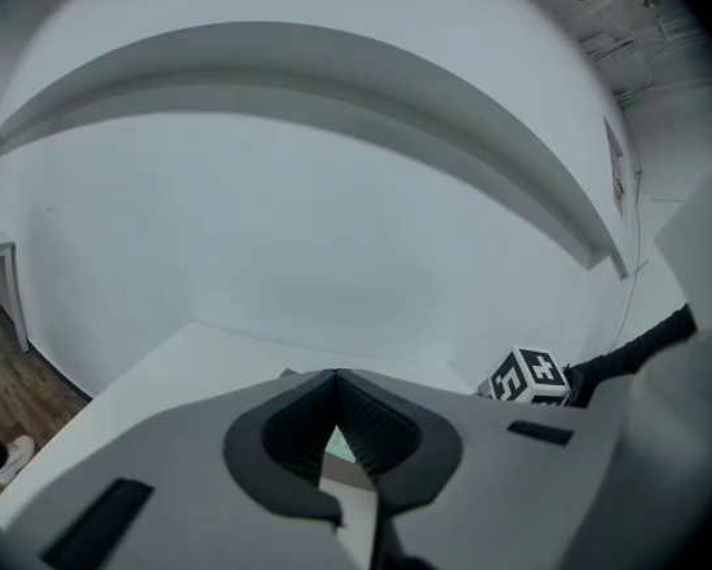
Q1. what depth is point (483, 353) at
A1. 0.657 meters

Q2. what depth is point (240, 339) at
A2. 0.440 meters

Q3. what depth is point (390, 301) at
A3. 0.521 meters

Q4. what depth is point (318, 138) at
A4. 0.385 meters

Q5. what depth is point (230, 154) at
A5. 0.347 meters

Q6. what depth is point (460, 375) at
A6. 0.658 meters

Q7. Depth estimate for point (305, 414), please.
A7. 0.078 meters

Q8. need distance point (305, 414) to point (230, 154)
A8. 0.529 meters

